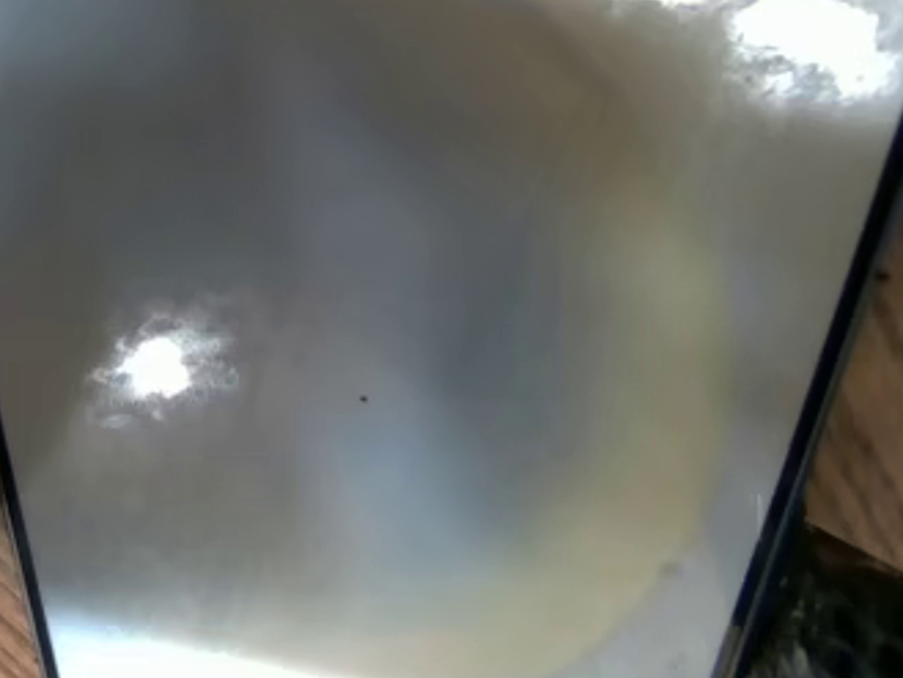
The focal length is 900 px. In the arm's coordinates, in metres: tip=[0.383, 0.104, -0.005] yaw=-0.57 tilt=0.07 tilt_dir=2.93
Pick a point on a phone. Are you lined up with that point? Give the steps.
Phone: at (426, 48)
Spot straight below the gripper: (320, 558)
Gap right in the image ≈ 0.008 m
Gap up in the image ≈ 0.056 m
Image right, in the arm's axes = (cos(yaw), sin(yaw)) = (cos(-0.57), sin(-0.57)) = (0.842, -0.540)
Image up, in the arm's axes = (-sin(yaw), cos(yaw)) = (0.540, 0.842)
Move = gap right × image right + gap up × image up = 0.008 × (0.842, -0.540) + 0.056 × (0.540, 0.842) = (0.037, 0.043) m
Target = tip + move = (0.383, 0.104) + (0.037, 0.043) = (0.420, 0.147) m
Distance to move = √(0.037² + 0.043²) = 0.057 m
Lined up (within 0.02 m)? 0.057 ≥ 0.02, so no
